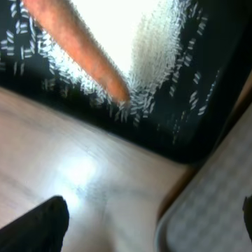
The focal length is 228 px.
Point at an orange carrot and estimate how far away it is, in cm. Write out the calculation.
Location: (80, 48)
Endpoints: (71, 57), (92, 37)
Apparent size = sqrt((92 - 71)**2 + (57 - 37)**2) = 29 px
Real size ~ 2.7 cm
Depth = focal length * real size / apparent size = 228 * 2.7 / 29 = 21.2 cm
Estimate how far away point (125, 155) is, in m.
0.23
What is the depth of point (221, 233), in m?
0.25
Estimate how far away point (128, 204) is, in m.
0.24
